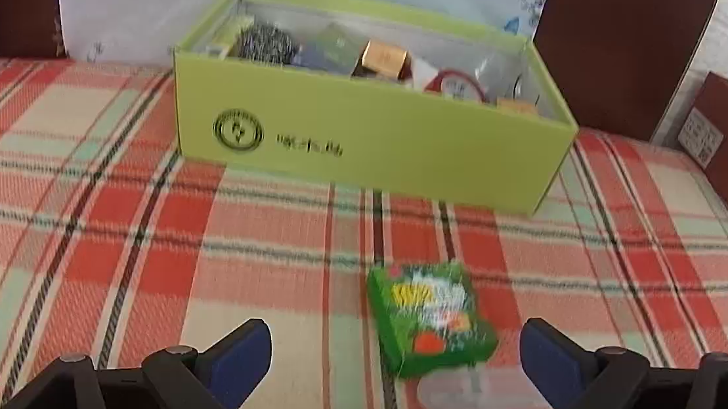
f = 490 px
Query: Going straight to the metal scourer near <264, 41> from the small green packet near <430, 317>, does the wrist move toward the image's right or left side?
Result: left
Query: If you scanned the image starting at its right edge, which would you reach last, the small green packet near <430, 317> or the metal scourer near <264, 41>?
Result: the metal scourer
